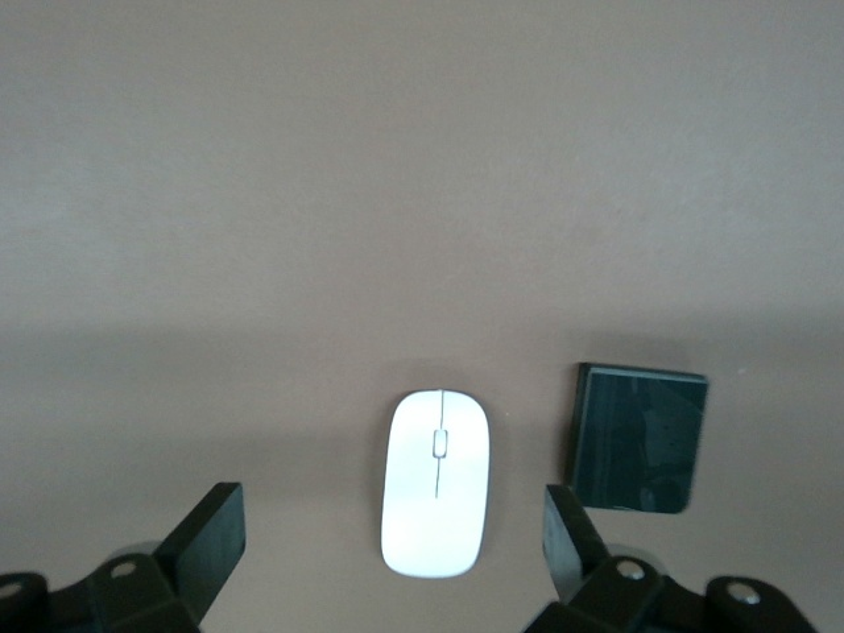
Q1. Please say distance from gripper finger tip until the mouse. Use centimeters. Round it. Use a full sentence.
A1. The gap between the jaw tips and the mouse is about 12cm.

